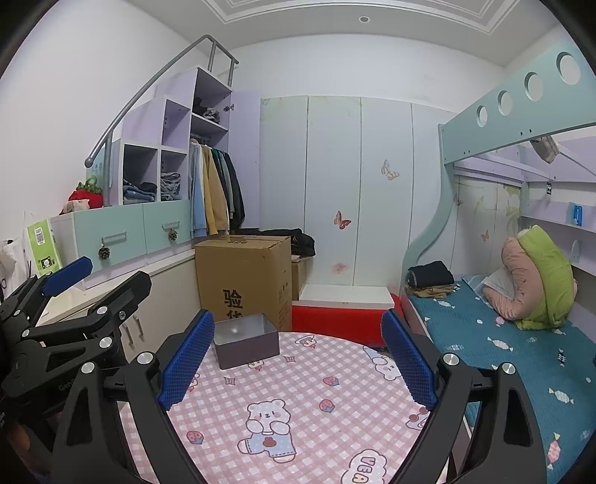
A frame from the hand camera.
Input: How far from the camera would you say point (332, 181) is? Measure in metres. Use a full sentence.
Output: From the look of it, point (332, 181) is 1.61 m from the camera.
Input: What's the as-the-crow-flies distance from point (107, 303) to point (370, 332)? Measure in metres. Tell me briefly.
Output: The 3D distance between point (107, 303) and point (370, 332) comes to 1.52 m.
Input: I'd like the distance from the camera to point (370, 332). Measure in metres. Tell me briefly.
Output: The depth at point (370, 332) is 1.40 m.
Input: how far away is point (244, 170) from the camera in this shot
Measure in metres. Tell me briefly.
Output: In camera coordinates, point (244, 170) has a depth of 1.63 m.
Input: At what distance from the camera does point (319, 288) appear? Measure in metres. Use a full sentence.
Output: In this image, the depth of point (319, 288) is roughly 1.70 m.
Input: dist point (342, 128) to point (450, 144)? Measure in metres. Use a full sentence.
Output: A string stretched from point (342, 128) to point (450, 144) would measure 0.80 m.
